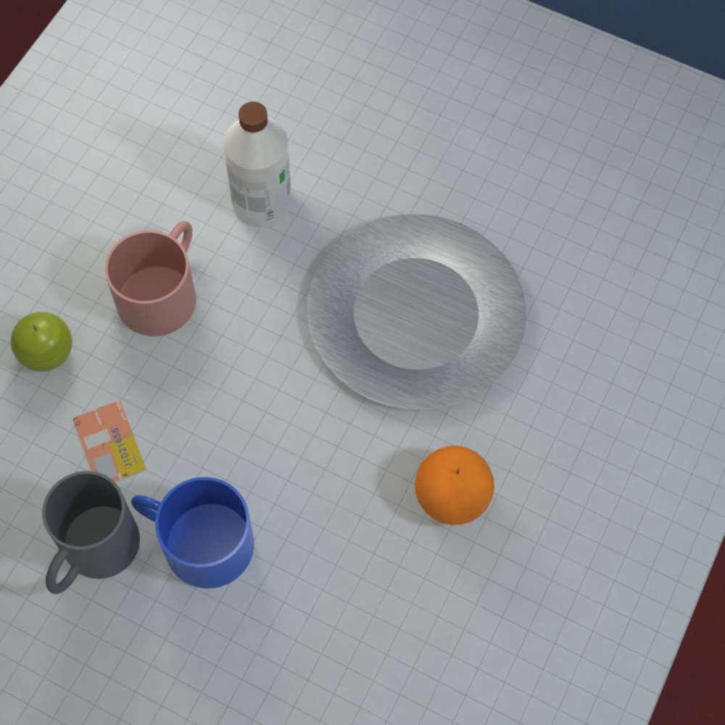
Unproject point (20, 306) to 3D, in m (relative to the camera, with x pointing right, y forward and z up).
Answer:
(-0.381, 1.446, 0.063)

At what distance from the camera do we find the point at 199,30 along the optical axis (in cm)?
161.0

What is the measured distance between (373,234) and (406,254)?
0.044m

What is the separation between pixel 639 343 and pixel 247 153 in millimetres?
478

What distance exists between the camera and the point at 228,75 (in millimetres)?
1582

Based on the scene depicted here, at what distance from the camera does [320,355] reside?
1.412 m

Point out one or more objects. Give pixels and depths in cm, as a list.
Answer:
- plate (416, 312): 144.7 cm

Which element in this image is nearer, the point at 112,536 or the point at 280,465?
the point at 112,536

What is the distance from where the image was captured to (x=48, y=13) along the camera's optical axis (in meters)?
2.520

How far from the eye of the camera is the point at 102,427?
4.550ft

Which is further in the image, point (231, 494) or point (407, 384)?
point (407, 384)

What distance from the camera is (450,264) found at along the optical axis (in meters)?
1.472

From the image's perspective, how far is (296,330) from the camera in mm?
1440

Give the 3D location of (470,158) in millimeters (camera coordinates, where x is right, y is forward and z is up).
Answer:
(128, 1538, 242)

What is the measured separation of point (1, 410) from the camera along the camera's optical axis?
139.4cm

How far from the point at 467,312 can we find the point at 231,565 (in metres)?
0.395

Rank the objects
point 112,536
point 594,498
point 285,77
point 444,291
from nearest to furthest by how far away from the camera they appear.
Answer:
point 112,536, point 594,498, point 444,291, point 285,77

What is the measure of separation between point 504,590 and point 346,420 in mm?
247
